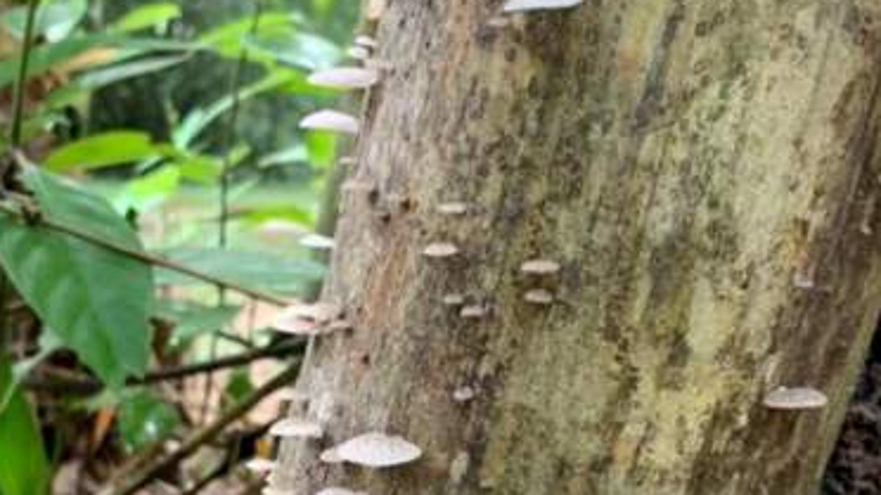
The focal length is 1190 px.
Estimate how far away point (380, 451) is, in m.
0.344
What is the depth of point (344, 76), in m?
0.364
